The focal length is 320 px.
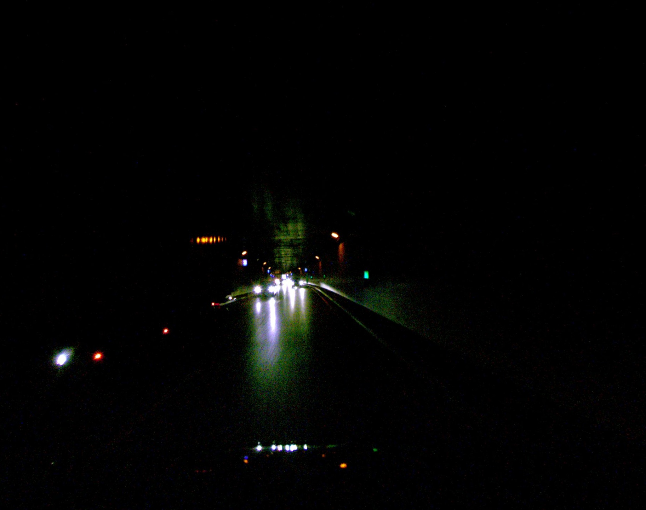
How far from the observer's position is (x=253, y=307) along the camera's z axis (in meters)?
18.6

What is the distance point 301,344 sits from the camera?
308 inches

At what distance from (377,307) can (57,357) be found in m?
9.57

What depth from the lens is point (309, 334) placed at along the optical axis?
923 centimetres

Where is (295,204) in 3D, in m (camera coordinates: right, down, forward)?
(-1.12, -2.01, 13.08)

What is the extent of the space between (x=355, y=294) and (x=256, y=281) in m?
27.4

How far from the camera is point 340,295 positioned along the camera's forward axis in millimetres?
23461

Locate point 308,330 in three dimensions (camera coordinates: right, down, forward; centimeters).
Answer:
(-47, 237, 999)

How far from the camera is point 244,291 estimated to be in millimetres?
32743

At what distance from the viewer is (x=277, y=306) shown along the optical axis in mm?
19172

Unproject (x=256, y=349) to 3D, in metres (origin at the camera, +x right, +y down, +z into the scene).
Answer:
(-1.58, 2.23, 7.40)

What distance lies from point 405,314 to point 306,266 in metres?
69.2

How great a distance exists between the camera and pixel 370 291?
42.4 feet

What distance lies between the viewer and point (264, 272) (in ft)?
183

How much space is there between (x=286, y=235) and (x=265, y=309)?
7.00 m

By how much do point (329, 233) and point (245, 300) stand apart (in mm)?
8867

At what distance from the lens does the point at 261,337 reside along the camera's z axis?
8.98 metres

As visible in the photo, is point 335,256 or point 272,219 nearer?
point 272,219

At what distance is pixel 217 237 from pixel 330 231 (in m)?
13.0
